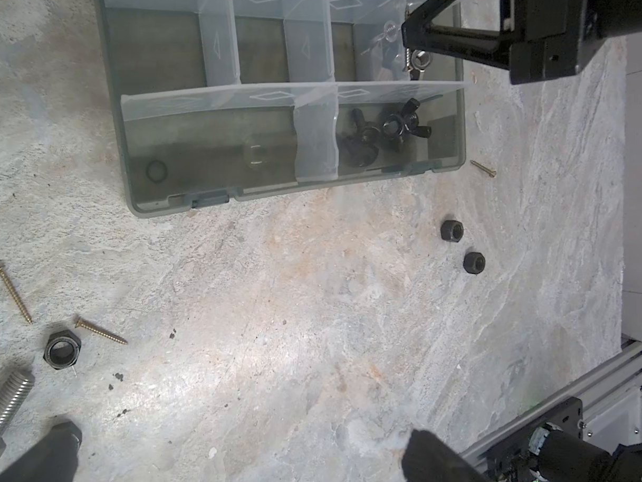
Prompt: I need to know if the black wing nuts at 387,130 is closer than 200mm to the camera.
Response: no

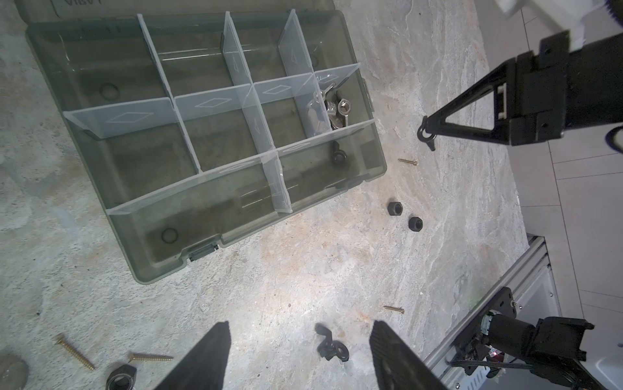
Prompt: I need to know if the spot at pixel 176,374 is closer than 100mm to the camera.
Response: yes

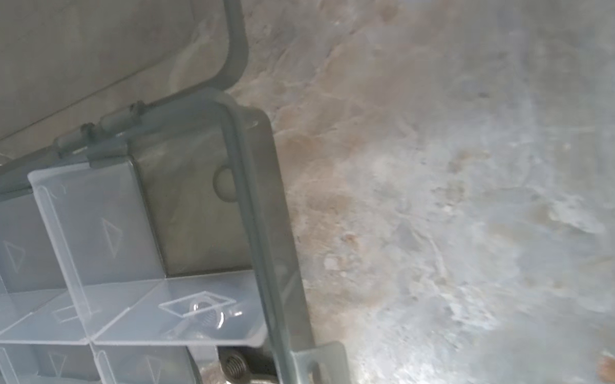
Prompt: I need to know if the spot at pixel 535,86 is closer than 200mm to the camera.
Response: yes

